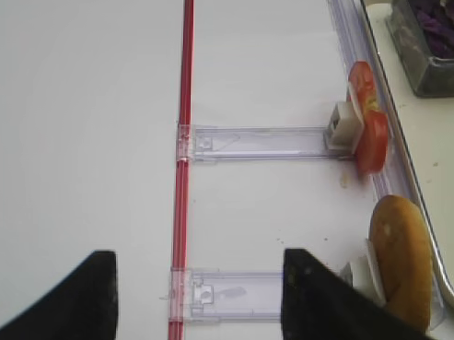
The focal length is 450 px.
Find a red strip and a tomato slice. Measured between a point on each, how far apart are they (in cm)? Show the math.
Red strip: pixel (180, 214), depth ≈ 37.1 cm
Tomato slice: pixel (371, 151), depth ≈ 34.3 cm
Gap across the image ≈ 15.4 cm
Depth gap = 37.1 − 34.3 = 2.8 cm
Straight-line distance = √(gap across the image² + depth gap²) = √(15.4² + 2.8²) = 15.7 cm
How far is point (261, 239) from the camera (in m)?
0.36
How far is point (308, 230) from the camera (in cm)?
35.8
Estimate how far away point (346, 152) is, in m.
0.39
